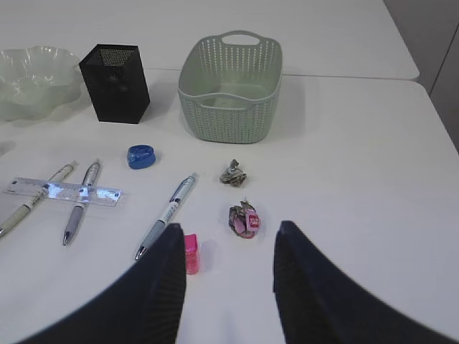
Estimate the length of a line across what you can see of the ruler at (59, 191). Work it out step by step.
True size ≈ 16.4 cm
Opposite edges: (8, 185), (119, 198)
Size in pixels = √((119 - 8)² + (198 - 185)²) = 112 px
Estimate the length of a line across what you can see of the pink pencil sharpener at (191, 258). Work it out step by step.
True size ≈ 4.4 cm
Opposite edges: (190, 234), (193, 274)
Size in pixels = √((193 - 190)² + (274 - 234)²) = 40 px
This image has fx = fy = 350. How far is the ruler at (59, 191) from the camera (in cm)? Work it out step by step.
Depth = focal length · true size / size in pixels = 350 · 16.4 / 112 = 51.2 cm
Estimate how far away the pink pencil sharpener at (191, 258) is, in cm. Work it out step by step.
Depth = focal length · true size / size in pixels = 350 · 4.4 / 40 = 38.5 cm
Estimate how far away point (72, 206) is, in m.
0.473
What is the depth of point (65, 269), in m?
0.405
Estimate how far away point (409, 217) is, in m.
0.445
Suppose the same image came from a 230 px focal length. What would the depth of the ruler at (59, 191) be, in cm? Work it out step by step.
Depth = focal length · true size / size in pixels = 230 · 16.4 / 112 = 33.7 cm
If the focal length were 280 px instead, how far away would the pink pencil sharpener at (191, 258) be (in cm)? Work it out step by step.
Depth = focal length · true size / size in pixels = 280 · 4.4 / 40 = 30.8 cm
